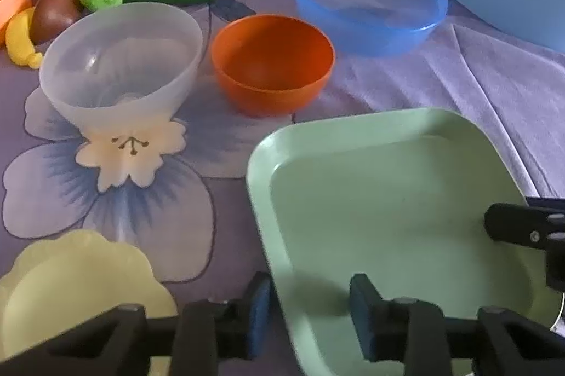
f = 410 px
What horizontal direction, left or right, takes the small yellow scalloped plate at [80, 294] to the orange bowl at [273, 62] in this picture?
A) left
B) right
B
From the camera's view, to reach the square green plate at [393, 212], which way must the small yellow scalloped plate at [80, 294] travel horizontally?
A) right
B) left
A
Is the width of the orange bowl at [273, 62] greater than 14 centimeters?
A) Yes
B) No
B
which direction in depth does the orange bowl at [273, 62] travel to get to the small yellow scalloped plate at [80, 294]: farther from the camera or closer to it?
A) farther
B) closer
B
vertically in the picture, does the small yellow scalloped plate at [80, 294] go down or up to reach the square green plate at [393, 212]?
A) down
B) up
B
